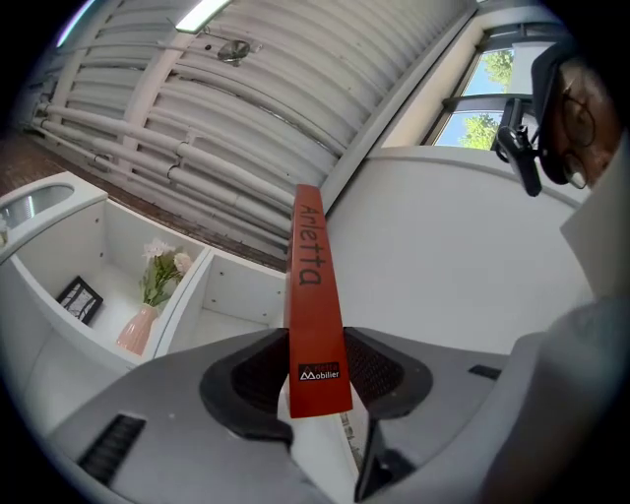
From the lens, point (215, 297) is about 0.428 m away.
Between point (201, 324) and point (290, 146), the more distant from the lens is point (290, 146).
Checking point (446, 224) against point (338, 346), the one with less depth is point (338, 346).
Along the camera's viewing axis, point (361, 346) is 0.073 m out.
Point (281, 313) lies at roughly 0.516 m from the camera.
